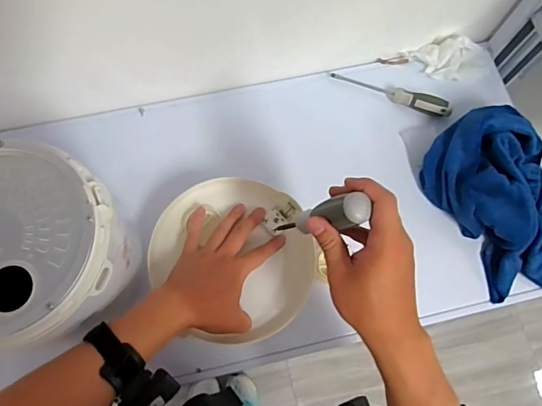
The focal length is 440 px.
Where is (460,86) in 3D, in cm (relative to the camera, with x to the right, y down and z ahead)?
(29.8, -18.5, 71.0)

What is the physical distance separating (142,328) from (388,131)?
462 millimetres

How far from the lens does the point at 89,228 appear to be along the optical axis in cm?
40.4

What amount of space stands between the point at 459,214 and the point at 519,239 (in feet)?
0.256

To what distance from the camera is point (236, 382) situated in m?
1.383

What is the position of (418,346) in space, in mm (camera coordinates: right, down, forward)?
(124, 120, 376)

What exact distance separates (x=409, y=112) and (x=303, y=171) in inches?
7.25

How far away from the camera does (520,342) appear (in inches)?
62.38

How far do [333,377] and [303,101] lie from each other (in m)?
1.131

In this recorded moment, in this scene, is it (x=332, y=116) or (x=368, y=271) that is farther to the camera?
(x=332, y=116)

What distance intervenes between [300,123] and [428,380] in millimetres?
439

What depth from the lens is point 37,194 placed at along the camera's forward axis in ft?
1.357

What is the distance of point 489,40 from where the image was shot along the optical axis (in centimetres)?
74.0

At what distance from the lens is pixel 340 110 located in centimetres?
70.1

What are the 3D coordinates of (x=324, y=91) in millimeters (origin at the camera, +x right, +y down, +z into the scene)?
(85, -178, 704)

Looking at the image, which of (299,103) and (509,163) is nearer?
(509,163)

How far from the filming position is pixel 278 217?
58.8 centimetres

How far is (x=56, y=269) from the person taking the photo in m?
0.394

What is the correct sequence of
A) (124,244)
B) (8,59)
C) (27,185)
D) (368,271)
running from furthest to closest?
(8,59) → (124,244) → (27,185) → (368,271)

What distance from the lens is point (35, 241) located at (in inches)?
15.94

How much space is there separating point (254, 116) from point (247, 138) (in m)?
0.037

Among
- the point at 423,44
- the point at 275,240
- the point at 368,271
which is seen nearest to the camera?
the point at 368,271

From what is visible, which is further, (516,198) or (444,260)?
(444,260)
